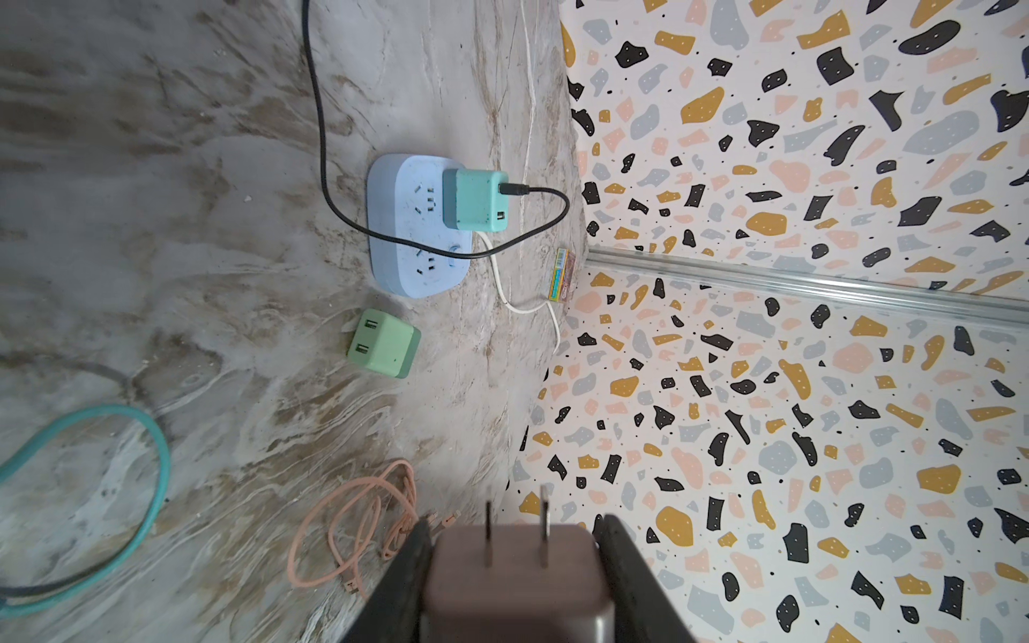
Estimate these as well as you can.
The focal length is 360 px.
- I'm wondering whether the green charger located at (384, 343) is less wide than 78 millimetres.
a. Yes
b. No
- a
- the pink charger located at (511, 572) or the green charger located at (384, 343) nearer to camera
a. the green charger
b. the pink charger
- b
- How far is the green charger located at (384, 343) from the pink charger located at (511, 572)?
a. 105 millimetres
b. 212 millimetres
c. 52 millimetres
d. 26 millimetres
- b
